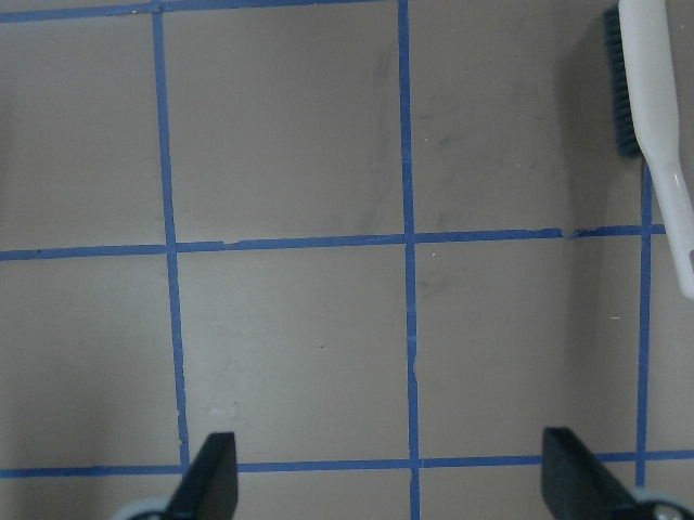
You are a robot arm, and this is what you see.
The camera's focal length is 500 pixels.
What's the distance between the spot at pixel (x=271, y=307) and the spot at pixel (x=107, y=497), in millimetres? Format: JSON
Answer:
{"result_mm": 282}
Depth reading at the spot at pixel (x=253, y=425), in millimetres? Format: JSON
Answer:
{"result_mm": 536}
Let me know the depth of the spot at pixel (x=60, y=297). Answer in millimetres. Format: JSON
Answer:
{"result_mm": 525}
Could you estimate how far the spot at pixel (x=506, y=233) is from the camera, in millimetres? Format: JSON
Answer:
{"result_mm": 513}
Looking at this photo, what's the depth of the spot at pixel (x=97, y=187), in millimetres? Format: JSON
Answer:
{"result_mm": 513}
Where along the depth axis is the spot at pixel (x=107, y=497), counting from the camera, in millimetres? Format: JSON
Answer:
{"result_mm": 547}
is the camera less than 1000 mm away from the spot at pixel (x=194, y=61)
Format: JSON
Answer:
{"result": true}
